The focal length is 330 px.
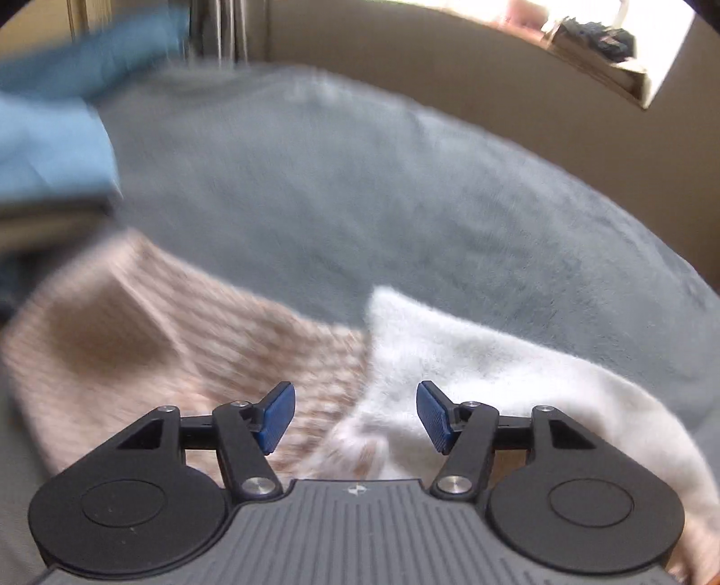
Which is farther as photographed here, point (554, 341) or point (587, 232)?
point (587, 232)

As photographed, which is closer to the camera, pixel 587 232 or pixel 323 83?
pixel 587 232

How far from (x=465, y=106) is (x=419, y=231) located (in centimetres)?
92.9

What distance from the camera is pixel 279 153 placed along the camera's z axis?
33.6 centimetres

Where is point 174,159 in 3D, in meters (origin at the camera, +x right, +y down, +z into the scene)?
(-0.208, -0.172, 0.316)

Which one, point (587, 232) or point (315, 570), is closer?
point (315, 570)

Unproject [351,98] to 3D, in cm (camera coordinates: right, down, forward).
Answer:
(-0.6, -31.7, 43.3)

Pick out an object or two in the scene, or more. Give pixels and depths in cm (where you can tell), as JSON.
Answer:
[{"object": "blue cloth", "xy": [50, 149]}, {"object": "grey blanket", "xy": [360, 180], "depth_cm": 32.6}]

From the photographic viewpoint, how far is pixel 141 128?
0.349 meters

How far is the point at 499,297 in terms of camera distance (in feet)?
0.892

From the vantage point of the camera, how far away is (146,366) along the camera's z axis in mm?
182

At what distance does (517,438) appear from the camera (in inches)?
3.45

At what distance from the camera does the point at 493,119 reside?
3.026 feet

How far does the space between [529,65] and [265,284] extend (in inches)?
43.60

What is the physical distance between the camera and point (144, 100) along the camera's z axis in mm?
397

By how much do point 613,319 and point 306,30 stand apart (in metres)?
1.265

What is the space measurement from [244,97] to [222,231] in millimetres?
284

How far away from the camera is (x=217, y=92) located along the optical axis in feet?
1.348
